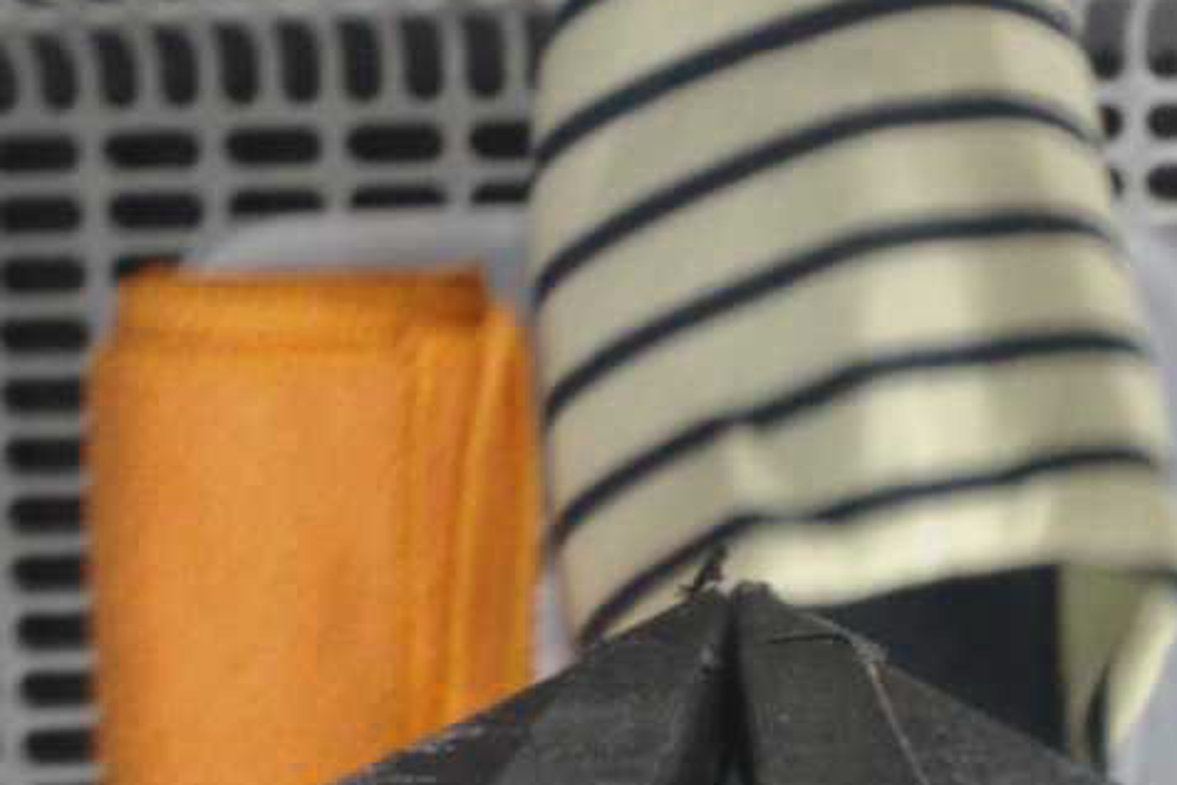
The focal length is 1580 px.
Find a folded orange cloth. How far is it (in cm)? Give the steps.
Pixel: (301, 593)
Opposite edges: (90, 582), (536, 558)
Apparent span = √((536 − 90)² + (582 − 558)²) = 447 px
Real span ≈ 8.6 cm
Distance from the camera = focal length × real span / apparent span = 1580 × 8.6 / 447 = 30.4 cm
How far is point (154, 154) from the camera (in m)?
0.398
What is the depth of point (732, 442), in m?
0.246
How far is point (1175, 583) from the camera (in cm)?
24.4
